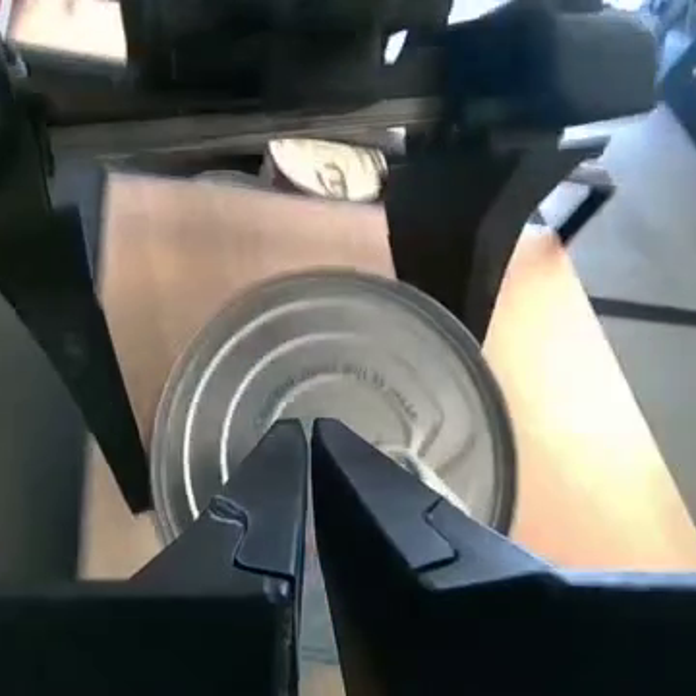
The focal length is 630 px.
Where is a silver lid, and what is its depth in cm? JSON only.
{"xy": [333, 345], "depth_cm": 14.6}
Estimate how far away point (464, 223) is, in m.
0.159
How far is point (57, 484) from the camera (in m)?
0.311
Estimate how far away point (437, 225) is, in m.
0.166
